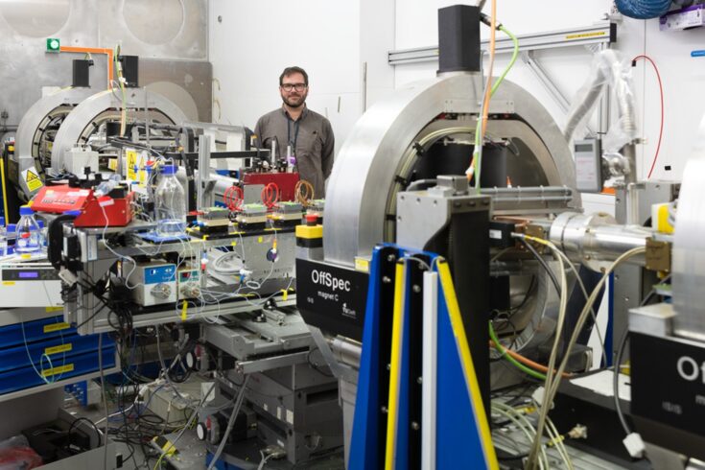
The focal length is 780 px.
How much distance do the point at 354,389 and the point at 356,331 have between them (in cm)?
21

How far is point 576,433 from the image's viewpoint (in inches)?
65.7

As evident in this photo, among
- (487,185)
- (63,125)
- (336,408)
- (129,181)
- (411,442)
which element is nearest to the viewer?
(411,442)

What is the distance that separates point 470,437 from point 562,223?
1.56 feet

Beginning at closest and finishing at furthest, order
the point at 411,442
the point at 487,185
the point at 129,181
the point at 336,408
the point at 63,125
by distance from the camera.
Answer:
the point at 411,442 → the point at 487,185 → the point at 336,408 → the point at 129,181 → the point at 63,125

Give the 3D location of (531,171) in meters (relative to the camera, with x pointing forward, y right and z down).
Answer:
(2.15, 0.49, -0.18)

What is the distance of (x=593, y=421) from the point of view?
5.42 ft

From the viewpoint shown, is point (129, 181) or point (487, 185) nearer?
point (487, 185)

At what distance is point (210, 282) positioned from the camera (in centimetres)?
304

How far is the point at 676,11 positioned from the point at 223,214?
2.14 meters

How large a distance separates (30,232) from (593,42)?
2.83m

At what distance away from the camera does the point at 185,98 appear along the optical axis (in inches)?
295

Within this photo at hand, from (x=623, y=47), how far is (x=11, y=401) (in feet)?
10.9

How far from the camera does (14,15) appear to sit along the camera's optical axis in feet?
21.4

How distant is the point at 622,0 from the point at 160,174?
7.07ft

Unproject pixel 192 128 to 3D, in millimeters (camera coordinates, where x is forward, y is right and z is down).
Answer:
(3625, -743, -496)

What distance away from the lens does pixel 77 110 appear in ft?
18.0

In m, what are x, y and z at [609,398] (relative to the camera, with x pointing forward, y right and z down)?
(1.63, 0.54, 0.34)

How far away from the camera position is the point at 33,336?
3289 mm

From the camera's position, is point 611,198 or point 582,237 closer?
point 582,237

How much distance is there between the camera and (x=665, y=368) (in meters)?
1.14

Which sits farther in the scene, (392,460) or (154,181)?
(154,181)

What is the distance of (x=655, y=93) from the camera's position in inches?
143
